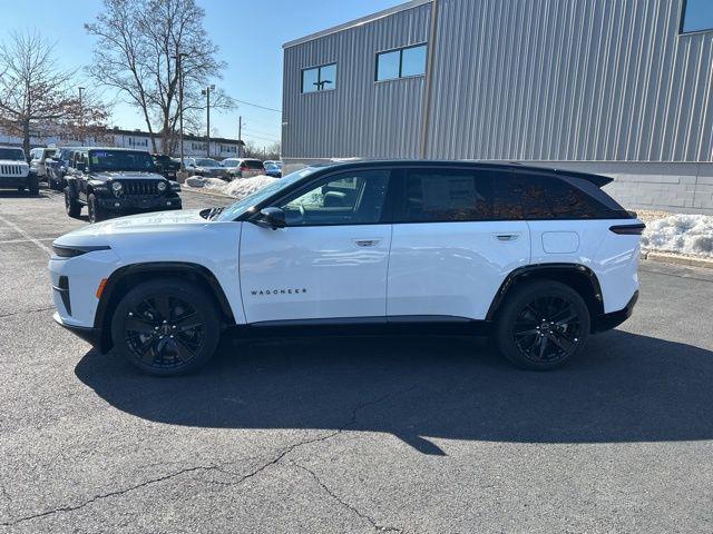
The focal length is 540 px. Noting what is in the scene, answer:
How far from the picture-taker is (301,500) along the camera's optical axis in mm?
2760

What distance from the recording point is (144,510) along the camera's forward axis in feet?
8.66

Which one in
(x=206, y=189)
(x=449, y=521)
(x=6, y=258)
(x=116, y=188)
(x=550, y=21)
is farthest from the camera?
(x=206, y=189)

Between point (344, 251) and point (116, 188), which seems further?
point (116, 188)

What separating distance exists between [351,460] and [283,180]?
2484mm

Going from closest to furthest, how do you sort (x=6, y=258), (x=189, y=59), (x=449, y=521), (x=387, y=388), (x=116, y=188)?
(x=449, y=521), (x=387, y=388), (x=6, y=258), (x=116, y=188), (x=189, y=59)

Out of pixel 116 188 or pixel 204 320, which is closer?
pixel 204 320

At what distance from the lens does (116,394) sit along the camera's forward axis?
12.9 ft

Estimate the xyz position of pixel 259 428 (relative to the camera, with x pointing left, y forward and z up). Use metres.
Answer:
(0.63, 3.49, -1.04)

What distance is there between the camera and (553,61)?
15.8 meters

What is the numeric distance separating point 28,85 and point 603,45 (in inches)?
1190

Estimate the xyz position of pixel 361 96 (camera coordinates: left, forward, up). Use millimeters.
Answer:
(-206, 22312, 7014)

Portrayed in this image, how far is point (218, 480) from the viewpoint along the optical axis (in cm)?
291

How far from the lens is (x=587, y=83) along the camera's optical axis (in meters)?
15.1

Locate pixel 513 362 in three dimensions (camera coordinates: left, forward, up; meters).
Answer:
(-1.32, 4.59, -0.80)

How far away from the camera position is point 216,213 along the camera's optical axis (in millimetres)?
4809

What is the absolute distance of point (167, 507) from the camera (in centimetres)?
266

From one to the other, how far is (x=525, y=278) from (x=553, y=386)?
890 mm

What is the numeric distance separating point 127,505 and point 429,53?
60.0 feet

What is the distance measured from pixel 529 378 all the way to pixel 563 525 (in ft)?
6.26

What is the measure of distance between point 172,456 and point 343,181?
2376 mm

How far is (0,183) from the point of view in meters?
19.5

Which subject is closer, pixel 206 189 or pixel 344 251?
pixel 344 251
